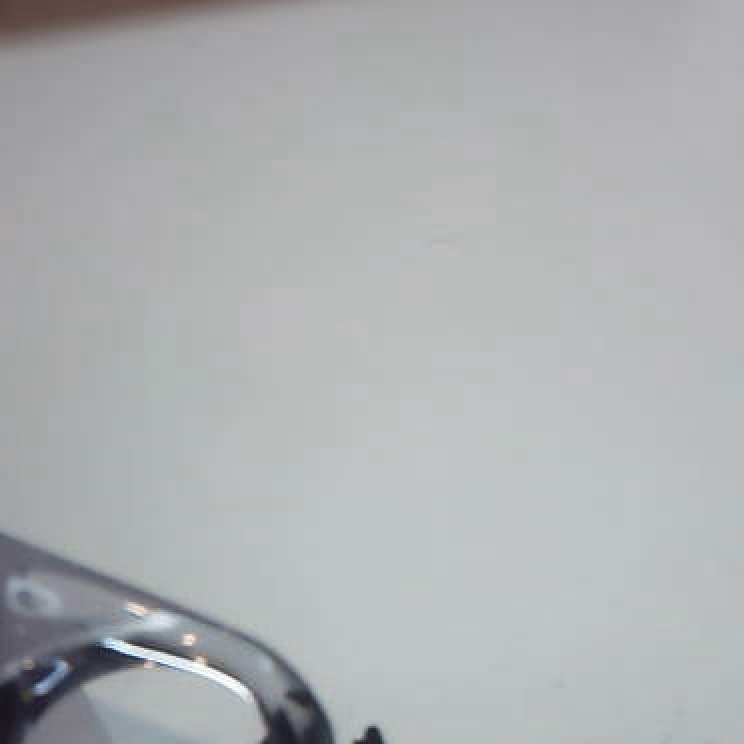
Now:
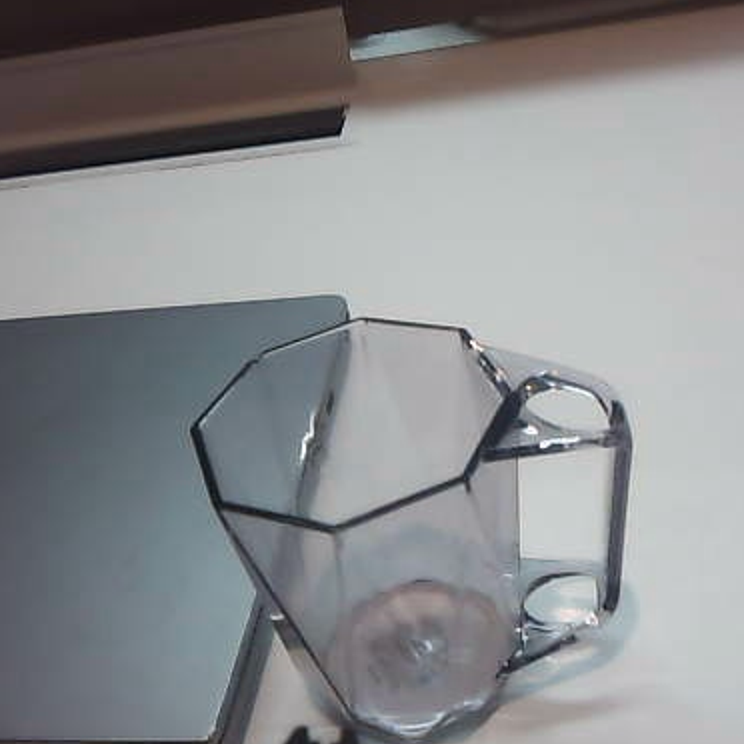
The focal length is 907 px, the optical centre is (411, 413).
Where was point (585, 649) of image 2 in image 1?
out of view
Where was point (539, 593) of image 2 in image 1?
out of view
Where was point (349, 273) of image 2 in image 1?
out of view
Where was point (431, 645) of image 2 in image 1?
out of view
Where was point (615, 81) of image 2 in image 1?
out of view
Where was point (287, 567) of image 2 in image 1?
out of view
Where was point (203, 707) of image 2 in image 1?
out of view
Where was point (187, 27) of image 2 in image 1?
out of view
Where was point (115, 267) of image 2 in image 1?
out of view
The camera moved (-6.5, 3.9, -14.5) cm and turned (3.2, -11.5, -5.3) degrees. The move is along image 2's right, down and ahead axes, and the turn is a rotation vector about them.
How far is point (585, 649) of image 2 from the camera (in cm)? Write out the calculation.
Same point in image 1: out of view, so can't triangulate
Depth ~ 28.2 cm
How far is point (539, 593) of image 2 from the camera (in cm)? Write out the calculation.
Same point in image 1: out of view, so can't triangulate
Depth ~ 30.0 cm
